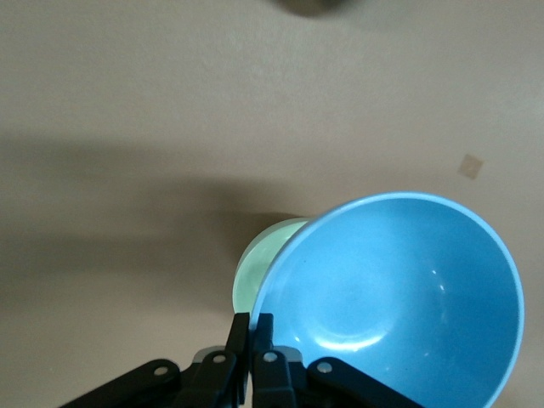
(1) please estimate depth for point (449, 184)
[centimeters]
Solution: 38.0 cm
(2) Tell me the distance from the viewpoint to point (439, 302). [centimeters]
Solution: 16.4 cm
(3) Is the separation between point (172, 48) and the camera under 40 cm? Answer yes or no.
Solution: yes
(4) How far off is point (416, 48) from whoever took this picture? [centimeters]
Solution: 32.2 cm
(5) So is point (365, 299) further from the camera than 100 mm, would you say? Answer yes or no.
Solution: yes
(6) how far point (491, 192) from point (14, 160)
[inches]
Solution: 19.5 in
